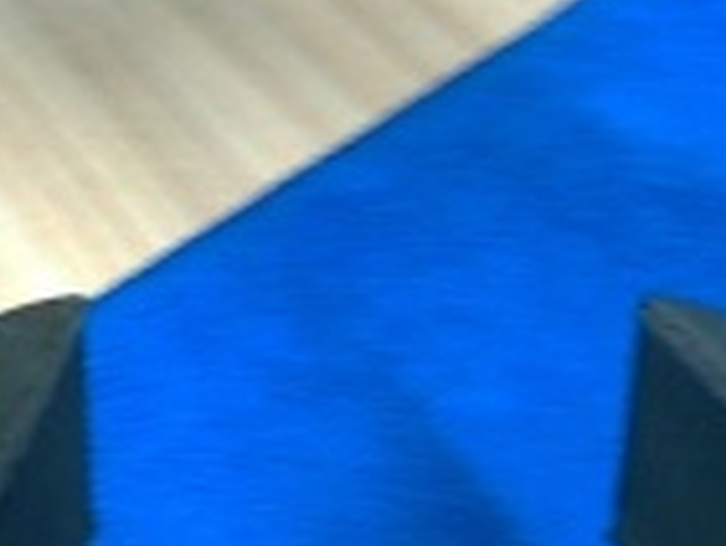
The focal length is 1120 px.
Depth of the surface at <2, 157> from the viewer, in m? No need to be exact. 0.18 m
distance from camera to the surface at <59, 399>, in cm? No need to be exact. 9 cm
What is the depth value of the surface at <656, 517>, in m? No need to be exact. 0.09 m
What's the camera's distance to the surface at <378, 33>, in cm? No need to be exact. 19 cm
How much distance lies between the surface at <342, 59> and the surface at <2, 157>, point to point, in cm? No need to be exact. 6 cm
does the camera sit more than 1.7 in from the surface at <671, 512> Yes
